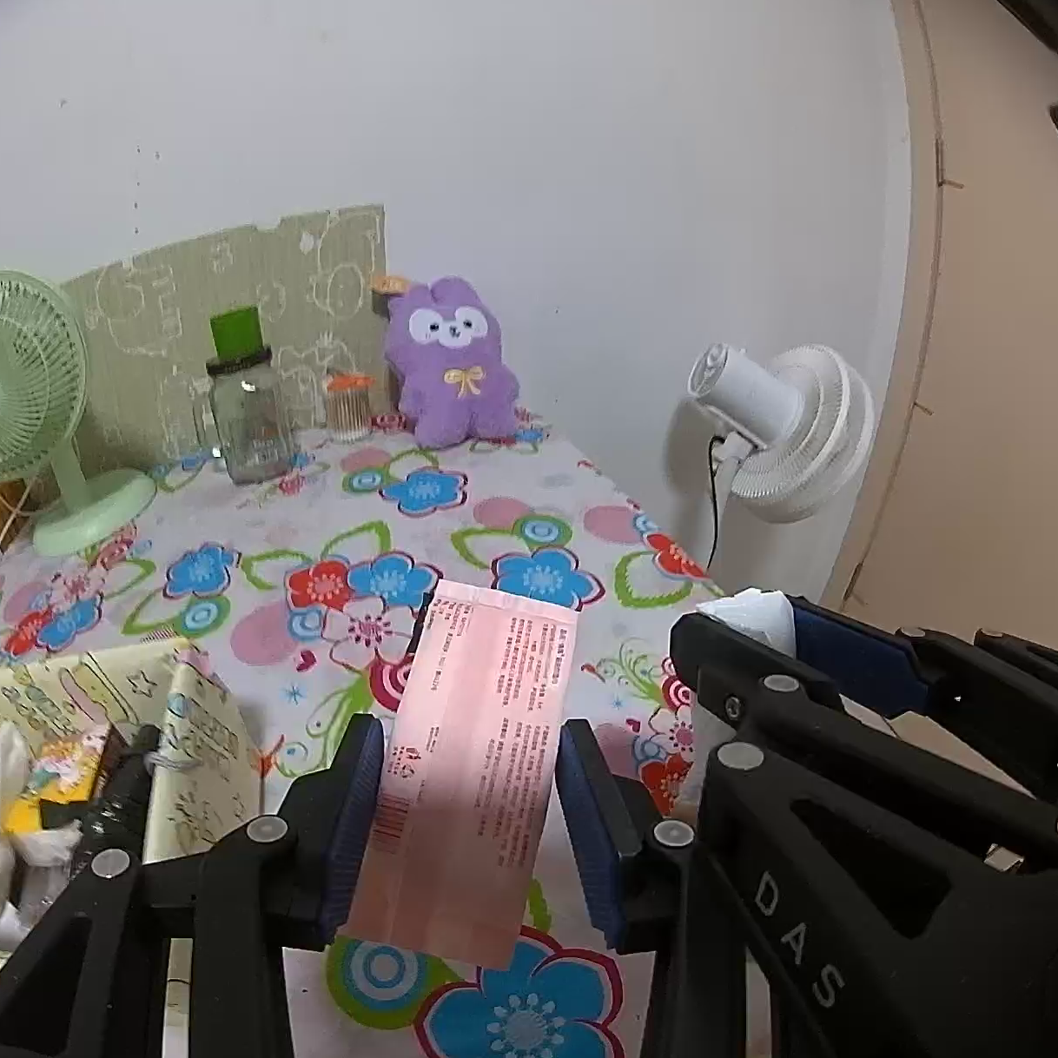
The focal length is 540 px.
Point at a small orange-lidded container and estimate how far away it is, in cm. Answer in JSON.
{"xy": [349, 411], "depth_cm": 59.6}
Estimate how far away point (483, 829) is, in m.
0.109
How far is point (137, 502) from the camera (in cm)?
52.8
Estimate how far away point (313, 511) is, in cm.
49.1
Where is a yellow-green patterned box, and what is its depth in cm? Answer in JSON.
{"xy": [200, 741], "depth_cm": 19.1}
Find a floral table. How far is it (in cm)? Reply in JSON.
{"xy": [391, 506], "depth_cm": 48.5}
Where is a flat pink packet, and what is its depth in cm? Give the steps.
Pixel: (486, 680)
Edge pixels: (387, 754), (549, 794)
Size in pixels = √((549 - 387)² + (794 - 754)²) = 167 px
Actual size ≈ 3.8 cm
Distance from the camera = focal length · actual size / size in pixels = 540 · 3.8 / 167 = 12.3 cm
